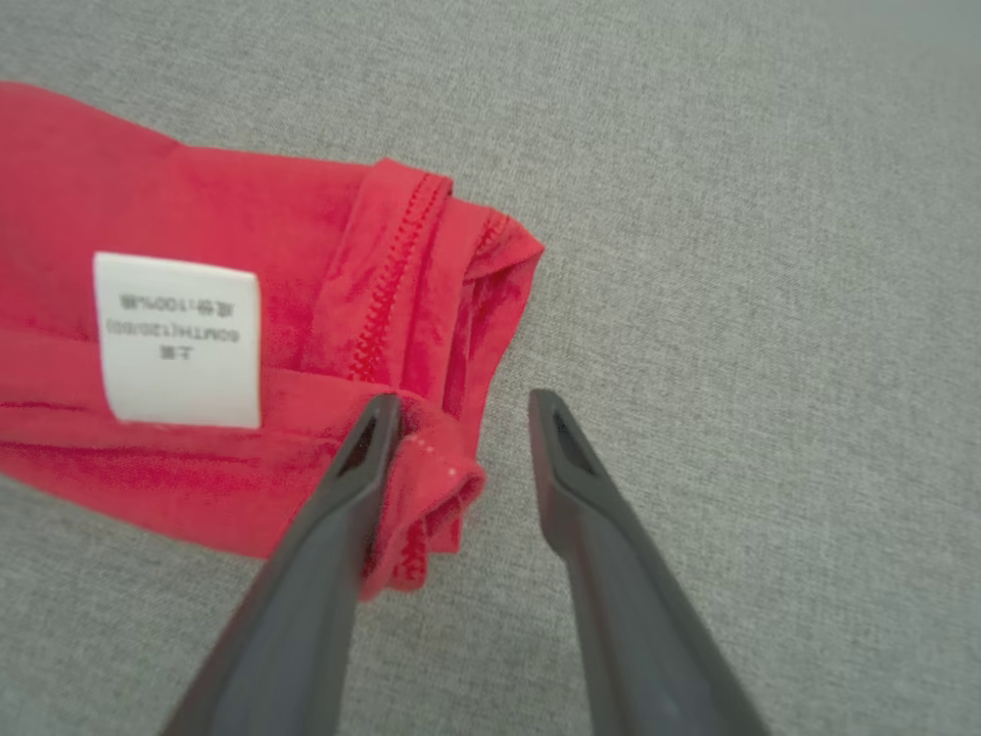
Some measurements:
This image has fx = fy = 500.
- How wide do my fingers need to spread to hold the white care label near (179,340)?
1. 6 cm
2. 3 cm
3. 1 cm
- 2. 3 cm
